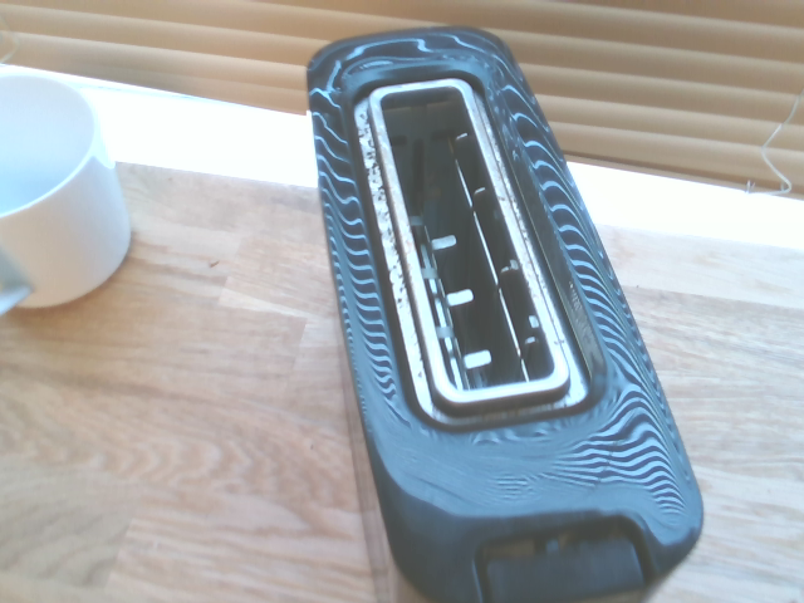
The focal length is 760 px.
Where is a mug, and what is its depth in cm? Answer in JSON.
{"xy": [50, 202], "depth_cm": 37.1}
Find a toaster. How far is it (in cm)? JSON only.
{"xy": [503, 415], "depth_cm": 21.0}
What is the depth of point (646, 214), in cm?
47.3
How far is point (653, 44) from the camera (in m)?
0.47
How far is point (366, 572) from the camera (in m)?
0.35
